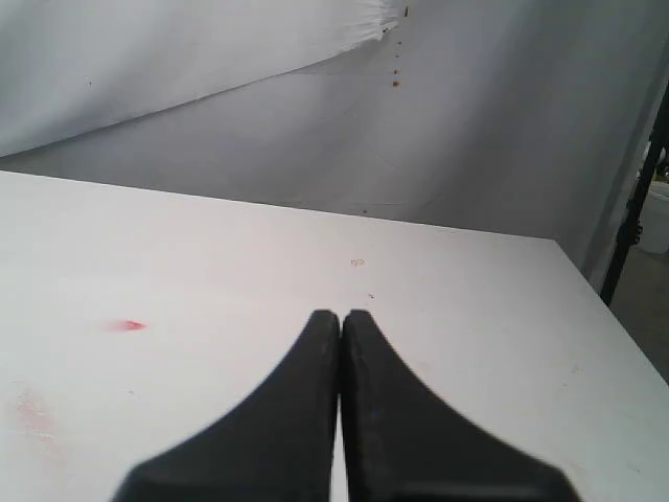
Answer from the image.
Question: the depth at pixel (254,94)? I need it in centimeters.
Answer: 74.2

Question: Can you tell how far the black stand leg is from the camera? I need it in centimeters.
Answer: 81.8

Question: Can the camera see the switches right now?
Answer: no

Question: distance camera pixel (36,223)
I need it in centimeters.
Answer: 56.0

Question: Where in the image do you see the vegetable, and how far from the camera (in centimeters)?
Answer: vegetable not found

